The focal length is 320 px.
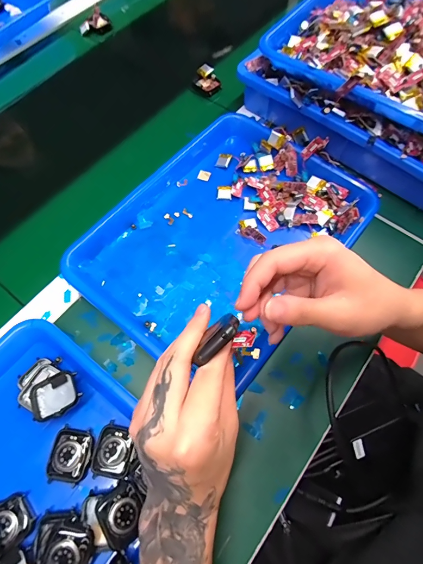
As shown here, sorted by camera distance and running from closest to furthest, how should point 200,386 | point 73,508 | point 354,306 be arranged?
1. point 200,386
2. point 354,306
3. point 73,508

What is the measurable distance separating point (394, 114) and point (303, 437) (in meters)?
0.366

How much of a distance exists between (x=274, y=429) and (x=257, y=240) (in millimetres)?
213

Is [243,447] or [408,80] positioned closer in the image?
[243,447]

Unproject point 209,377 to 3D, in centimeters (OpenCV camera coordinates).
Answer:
(-0.2, 6.0, 20.4)

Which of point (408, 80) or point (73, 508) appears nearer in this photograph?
point (73, 508)

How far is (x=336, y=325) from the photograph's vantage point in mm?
230

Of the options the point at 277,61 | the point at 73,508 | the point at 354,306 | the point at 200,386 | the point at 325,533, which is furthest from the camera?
the point at 277,61

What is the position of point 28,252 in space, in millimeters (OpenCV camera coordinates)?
(-533, -86, 938)

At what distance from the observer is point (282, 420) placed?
1.086ft

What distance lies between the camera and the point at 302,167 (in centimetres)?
42.8

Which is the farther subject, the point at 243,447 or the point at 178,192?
the point at 178,192

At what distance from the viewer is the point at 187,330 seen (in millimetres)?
223

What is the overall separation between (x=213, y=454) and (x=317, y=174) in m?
0.379

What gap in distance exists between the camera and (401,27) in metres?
0.385

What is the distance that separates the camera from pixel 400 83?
369 millimetres

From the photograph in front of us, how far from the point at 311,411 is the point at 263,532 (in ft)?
0.382

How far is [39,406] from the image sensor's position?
0.308m

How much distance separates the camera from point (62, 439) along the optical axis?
304 millimetres

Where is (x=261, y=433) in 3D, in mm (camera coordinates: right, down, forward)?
(50, 152, 325)

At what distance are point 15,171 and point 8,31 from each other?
43.8 centimetres

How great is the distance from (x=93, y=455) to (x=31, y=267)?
0.790 m

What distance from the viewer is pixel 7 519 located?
0.914 ft
